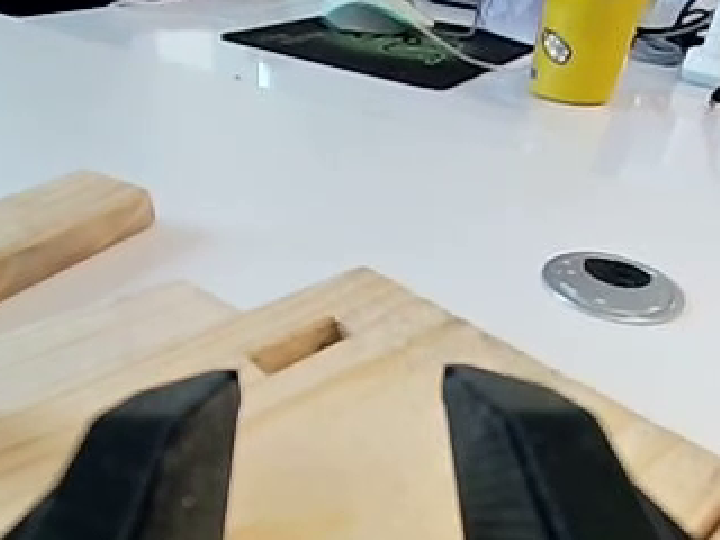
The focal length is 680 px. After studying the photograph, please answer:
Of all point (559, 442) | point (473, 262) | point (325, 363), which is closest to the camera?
point (559, 442)

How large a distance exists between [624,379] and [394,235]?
0.13 m

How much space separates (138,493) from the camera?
2.49 inches

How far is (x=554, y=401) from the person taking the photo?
0.08 metres

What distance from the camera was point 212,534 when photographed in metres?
0.08

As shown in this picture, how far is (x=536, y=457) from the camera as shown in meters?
0.07

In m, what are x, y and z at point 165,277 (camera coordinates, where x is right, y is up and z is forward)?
(-0.079, -0.003, 0.275)

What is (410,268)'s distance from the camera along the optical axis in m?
0.30

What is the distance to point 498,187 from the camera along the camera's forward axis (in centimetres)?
40.3

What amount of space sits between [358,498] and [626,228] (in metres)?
0.26

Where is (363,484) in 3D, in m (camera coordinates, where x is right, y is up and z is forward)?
(0.001, -0.050, 0.155)

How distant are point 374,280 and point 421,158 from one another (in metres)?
0.20

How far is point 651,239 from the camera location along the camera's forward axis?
0.36 metres

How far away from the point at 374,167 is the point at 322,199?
0.06 m

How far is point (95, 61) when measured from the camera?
0.56 m

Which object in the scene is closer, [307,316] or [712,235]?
[307,316]

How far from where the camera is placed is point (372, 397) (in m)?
0.18

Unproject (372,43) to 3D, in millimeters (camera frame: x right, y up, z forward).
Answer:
(11, 222, 722)

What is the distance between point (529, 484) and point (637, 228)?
1.075 feet

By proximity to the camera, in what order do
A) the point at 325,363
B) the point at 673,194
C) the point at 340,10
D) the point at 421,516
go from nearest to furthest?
the point at 421,516, the point at 325,363, the point at 673,194, the point at 340,10

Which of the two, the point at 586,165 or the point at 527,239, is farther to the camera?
the point at 586,165

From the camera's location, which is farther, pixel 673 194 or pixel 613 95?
pixel 613 95

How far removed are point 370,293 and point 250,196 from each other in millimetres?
144
